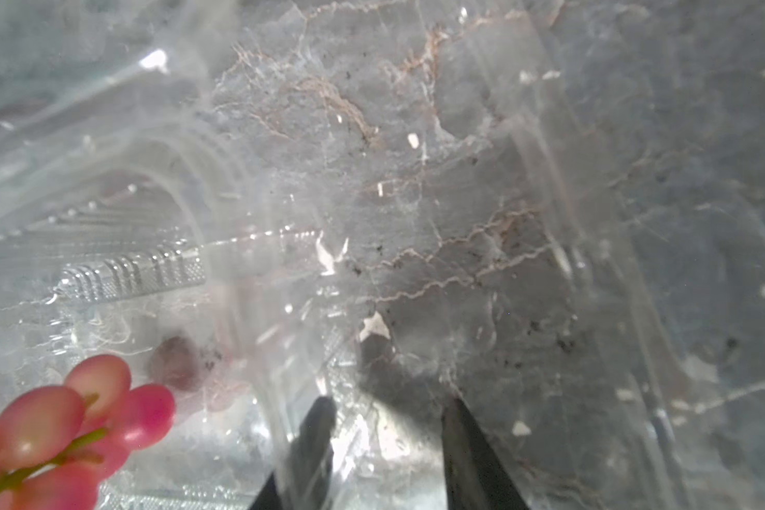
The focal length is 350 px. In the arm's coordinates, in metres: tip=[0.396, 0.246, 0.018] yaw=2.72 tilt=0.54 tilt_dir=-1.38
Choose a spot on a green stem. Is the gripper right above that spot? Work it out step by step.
Green stem: pixel (9, 479)
Spot straight below the gripper: (402, 402)
Error right in the picture ≈ -0.108 m
Error up in the picture ≈ -0.022 m
Picture right, in the arm's axes = (cos(yaw), sin(yaw)) = (cos(2.72), sin(2.72)) = (-0.912, 0.409)
Picture up, in the arm's axes = (-sin(yaw), cos(yaw)) = (-0.409, -0.912)
Move = error right × picture right + error up × picture up = -0.108 × (-0.912, 0.409) + (-0.022) × (-0.409, -0.912) = (0.107, -0.024) m
Goal = tip + move = (0.396, 0.246) + (0.107, -0.024) = (0.503, 0.222) m
Distance to move = √(0.107² + (-0.024)²) = 0.110 m
Lined up (within 0.02 m)? 0.110 ≥ 0.02, so no
